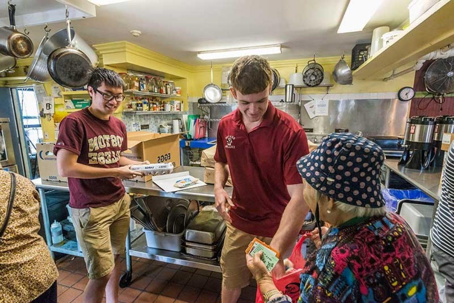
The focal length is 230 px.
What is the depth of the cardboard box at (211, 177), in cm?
202.1
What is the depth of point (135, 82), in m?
3.590
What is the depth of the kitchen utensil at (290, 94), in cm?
423.4
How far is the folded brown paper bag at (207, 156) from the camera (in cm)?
202.1
